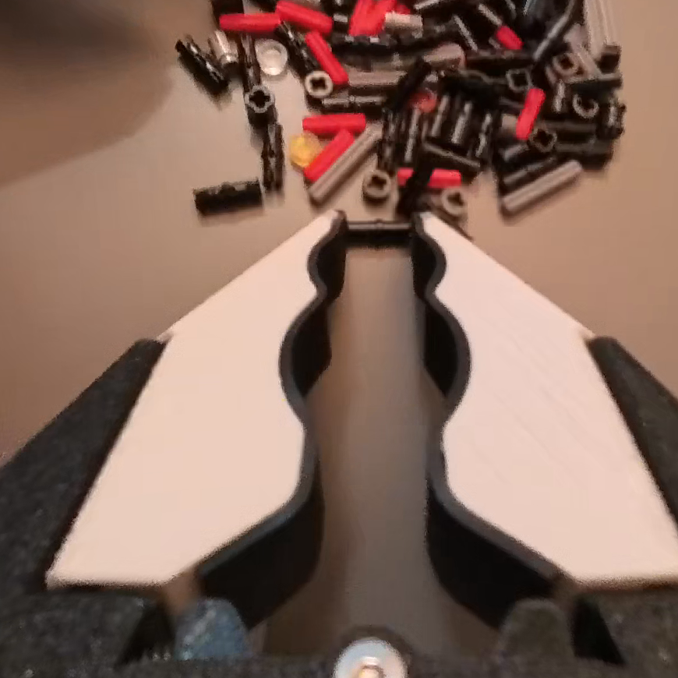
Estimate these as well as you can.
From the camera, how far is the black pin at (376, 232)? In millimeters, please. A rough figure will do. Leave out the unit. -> 151
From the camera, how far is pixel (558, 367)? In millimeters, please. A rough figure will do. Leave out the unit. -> 89
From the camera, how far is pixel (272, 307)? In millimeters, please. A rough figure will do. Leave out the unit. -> 104
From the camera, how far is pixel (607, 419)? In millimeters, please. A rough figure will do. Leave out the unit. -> 81
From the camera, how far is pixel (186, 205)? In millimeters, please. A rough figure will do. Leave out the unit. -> 155
